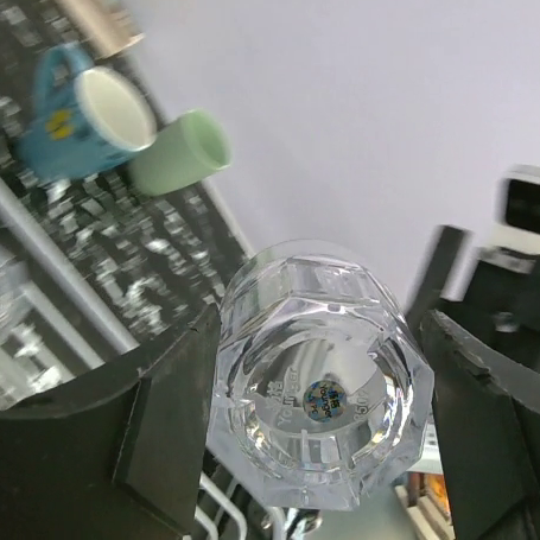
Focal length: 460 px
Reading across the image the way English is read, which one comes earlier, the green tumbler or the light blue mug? The light blue mug
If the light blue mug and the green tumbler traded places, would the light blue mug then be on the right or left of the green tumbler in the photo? Right
